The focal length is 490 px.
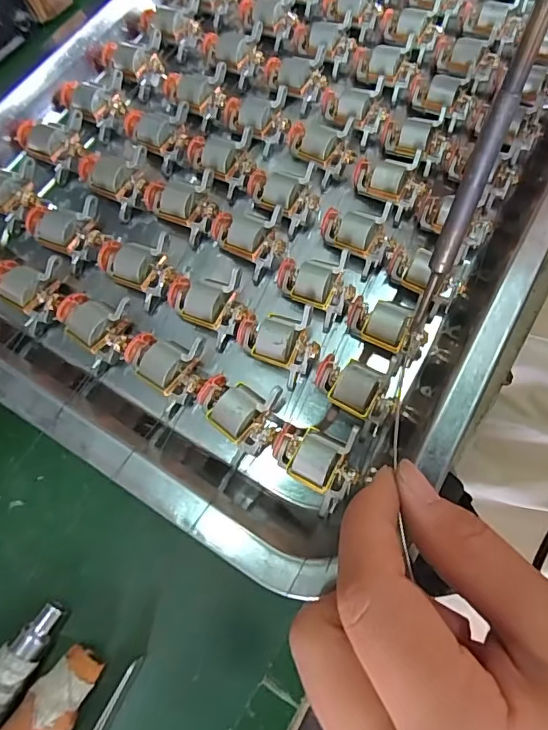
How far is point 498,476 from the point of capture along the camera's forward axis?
361 mm

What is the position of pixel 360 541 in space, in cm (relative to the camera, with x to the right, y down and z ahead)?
(2.4, 4.3, 13.4)

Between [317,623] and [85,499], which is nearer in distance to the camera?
[317,623]

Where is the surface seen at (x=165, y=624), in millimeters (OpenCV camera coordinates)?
(-34, 84, 194)

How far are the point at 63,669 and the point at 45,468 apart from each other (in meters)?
0.065

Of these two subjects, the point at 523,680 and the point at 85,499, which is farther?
the point at 85,499

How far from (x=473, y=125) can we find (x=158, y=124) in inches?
5.99

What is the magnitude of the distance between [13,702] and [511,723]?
0.151m

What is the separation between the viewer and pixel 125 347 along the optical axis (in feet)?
0.670

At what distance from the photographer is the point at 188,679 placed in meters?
0.190

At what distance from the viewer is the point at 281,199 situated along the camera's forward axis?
0.208m

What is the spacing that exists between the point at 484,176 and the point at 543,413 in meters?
0.263

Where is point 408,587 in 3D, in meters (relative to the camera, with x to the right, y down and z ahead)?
(0.034, 0.050, 0.125)

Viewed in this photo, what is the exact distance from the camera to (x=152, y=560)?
20.0 cm

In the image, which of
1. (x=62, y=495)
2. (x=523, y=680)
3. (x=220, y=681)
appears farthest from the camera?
(x=62, y=495)

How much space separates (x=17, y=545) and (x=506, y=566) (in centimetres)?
17.0

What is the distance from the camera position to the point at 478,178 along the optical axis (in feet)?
0.477

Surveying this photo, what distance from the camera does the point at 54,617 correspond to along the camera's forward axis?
7.62 inches

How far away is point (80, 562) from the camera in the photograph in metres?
0.203

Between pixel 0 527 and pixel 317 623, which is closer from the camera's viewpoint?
pixel 317 623

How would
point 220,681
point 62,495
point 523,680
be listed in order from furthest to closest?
point 62,495 → point 220,681 → point 523,680

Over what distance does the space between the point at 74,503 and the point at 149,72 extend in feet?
0.656

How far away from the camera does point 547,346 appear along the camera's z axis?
349 millimetres
